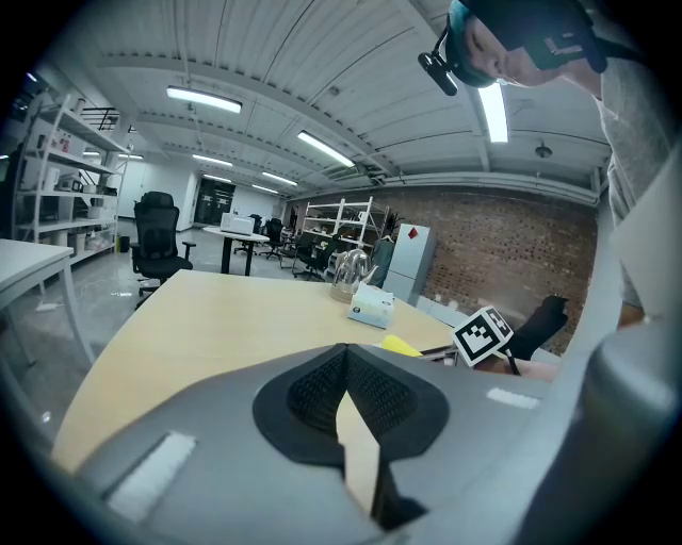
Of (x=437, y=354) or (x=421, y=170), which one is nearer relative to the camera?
(x=437, y=354)

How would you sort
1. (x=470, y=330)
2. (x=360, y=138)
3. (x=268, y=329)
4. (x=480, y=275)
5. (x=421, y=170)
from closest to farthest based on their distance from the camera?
(x=470, y=330) → (x=268, y=329) → (x=480, y=275) → (x=360, y=138) → (x=421, y=170)

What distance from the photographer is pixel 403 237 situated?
2.545 meters

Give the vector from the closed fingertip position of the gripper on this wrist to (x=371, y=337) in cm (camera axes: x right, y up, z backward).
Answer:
(6.9, -13.7, -30.4)

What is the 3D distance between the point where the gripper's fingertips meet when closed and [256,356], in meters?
0.243

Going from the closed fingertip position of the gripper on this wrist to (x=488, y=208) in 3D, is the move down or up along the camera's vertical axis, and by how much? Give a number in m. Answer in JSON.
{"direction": "up", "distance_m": 1.027}

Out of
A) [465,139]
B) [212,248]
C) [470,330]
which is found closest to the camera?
[470,330]

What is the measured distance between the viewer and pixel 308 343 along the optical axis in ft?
1.094

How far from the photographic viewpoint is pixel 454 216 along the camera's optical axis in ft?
7.931

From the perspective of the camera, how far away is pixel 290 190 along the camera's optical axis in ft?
16.503

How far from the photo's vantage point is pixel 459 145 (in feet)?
5.686

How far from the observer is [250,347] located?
0.266 metres

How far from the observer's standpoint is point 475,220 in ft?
7.038

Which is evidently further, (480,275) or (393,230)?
(393,230)

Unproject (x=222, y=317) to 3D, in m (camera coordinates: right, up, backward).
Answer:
(-0.283, -0.116, -0.316)

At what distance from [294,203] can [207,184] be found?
3.300 meters

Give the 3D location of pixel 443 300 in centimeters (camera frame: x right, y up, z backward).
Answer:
(173.4, -56.2, -248.2)

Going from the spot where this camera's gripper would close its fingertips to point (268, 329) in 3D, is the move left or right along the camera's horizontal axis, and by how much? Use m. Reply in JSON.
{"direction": "left", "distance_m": 0.181}

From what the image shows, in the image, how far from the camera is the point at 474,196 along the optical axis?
2.141 m

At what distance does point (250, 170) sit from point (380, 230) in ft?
15.142

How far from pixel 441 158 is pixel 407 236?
160.2 cm

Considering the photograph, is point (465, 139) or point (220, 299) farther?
point (465, 139)

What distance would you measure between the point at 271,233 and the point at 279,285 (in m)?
4.369

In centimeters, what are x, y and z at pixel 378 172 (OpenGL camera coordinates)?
(80.1, 214.5, -326.1)

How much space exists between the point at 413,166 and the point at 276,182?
4.269m

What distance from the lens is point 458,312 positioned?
227.7 centimetres

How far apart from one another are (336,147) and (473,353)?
3766 mm
